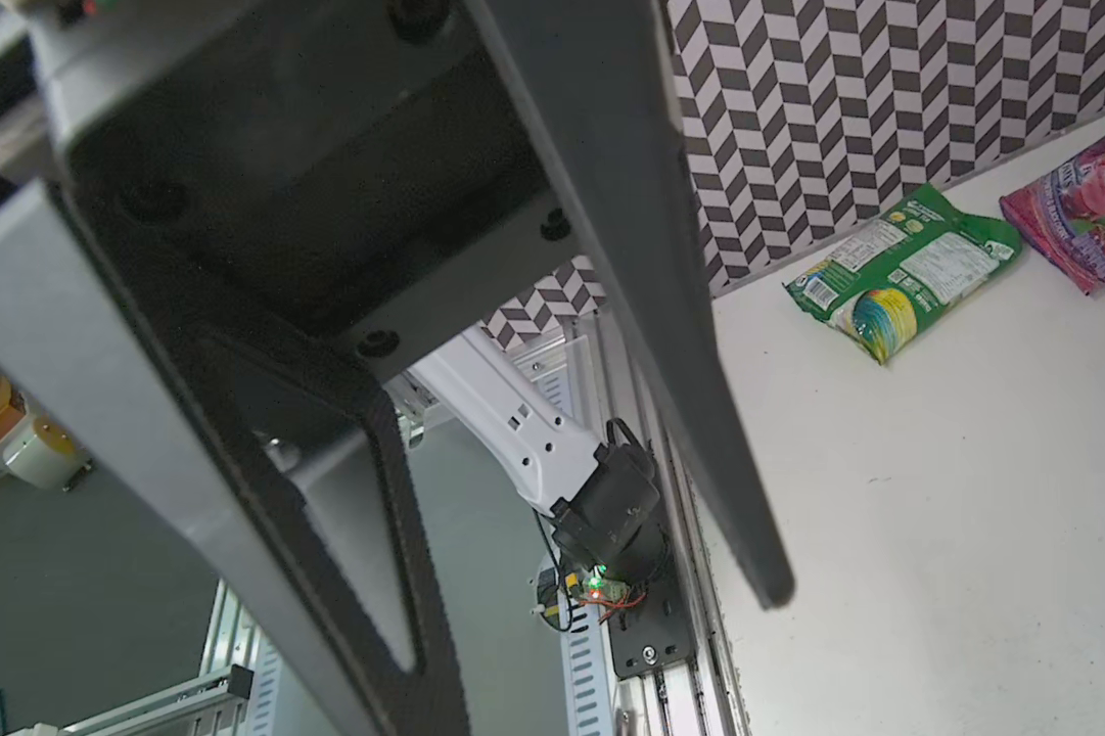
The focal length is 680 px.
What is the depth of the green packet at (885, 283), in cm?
58.5
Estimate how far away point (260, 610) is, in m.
0.079
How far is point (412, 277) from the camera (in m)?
0.119
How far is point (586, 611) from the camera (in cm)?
59.1
